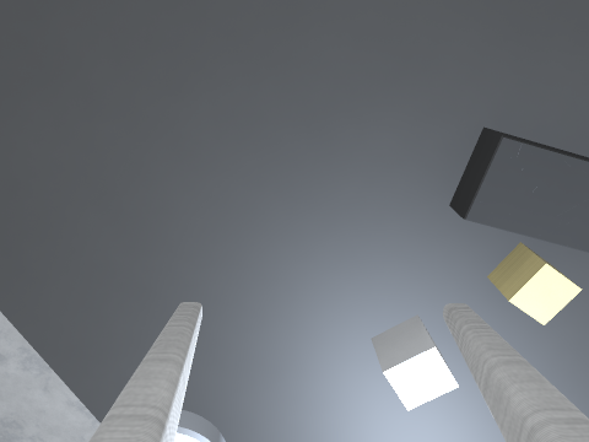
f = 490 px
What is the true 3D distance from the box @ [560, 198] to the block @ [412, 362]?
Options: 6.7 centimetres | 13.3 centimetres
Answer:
13.3 centimetres
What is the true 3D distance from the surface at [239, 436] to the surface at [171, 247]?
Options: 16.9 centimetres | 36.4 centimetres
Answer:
16.9 centimetres
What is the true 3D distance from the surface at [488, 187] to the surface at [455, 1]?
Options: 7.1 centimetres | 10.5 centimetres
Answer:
10.5 centimetres
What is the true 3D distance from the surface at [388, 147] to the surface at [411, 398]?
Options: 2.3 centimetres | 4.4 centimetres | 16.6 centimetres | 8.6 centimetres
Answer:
16.6 centimetres
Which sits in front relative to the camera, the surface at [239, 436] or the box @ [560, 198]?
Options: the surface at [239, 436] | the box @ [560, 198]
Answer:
the box @ [560, 198]
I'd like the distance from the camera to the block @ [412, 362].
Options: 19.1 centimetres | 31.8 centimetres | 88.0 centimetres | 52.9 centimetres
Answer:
31.8 centimetres
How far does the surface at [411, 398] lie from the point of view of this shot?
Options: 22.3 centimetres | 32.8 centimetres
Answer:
32.8 centimetres
